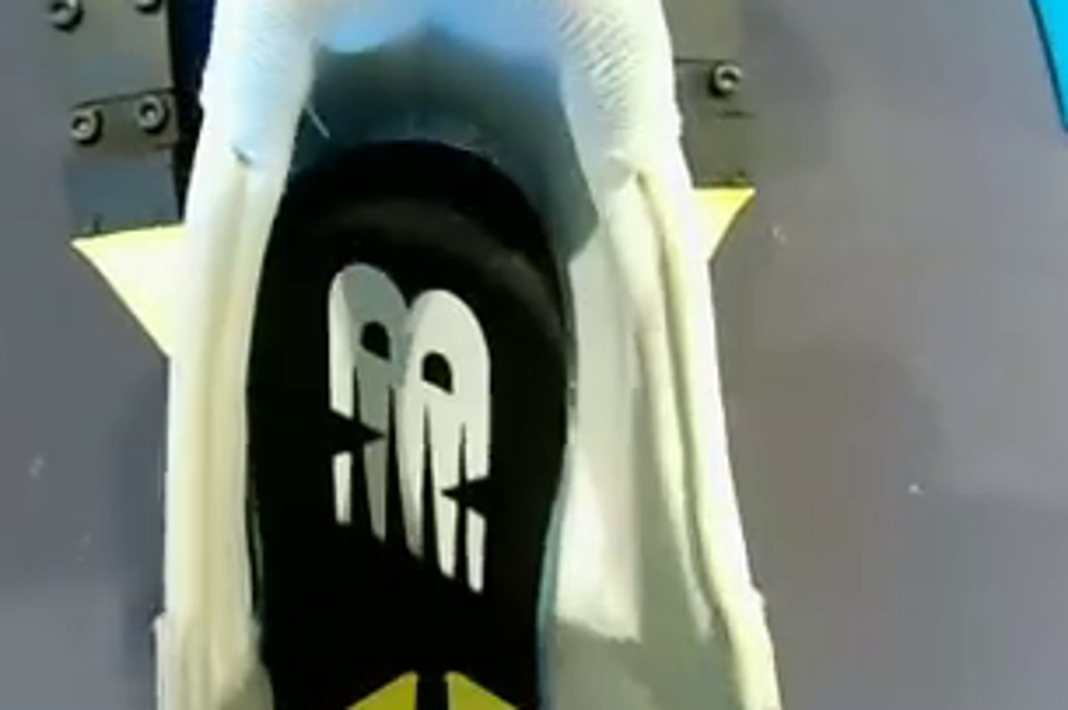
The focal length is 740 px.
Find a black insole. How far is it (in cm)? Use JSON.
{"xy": [411, 355], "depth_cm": 10.8}
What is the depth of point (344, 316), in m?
0.11
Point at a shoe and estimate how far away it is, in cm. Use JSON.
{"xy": [449, 431], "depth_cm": 10.9}
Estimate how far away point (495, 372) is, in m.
0.11
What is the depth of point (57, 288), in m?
0.17
